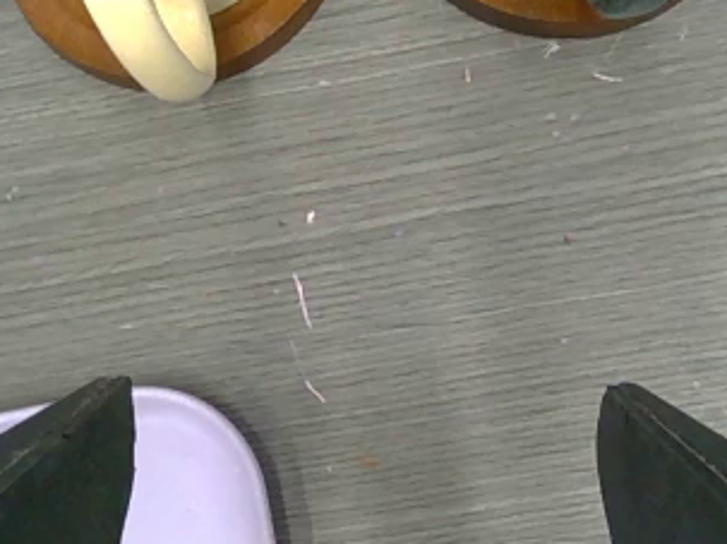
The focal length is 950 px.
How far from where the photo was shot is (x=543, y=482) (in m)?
0.257

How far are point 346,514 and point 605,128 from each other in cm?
13.3

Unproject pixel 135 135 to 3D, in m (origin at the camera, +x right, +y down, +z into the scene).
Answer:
(-0.069, -0.042, 0.289)

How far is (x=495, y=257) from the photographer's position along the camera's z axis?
0.270 m

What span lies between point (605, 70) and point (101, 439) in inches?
7.76

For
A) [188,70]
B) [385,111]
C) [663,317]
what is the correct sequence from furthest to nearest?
1. [385,111]
2. [663,317]
3. [188,70]

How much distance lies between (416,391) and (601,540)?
64 millimetres

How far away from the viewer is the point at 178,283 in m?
0.279

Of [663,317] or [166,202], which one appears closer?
[663,317]

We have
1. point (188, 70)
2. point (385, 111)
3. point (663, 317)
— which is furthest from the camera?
point (385, 111)

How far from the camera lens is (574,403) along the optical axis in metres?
0.260

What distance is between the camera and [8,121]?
29.5 centimetres

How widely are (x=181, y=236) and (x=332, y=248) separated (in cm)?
4.6

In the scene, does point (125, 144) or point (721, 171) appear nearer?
point (721, 171)

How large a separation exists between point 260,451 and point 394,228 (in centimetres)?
7.5

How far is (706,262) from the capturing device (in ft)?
0.861

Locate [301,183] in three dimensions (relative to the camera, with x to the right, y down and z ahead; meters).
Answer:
(-0.018, -0.026, 0.280)

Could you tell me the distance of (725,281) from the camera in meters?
0.261

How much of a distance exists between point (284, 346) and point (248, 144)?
0.062 m

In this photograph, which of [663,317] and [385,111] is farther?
[385,111]

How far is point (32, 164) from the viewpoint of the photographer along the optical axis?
0.956 ft

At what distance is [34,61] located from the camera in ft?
0.977

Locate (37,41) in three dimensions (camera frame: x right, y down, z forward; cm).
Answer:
(-10.3, -7.3, 29.9)
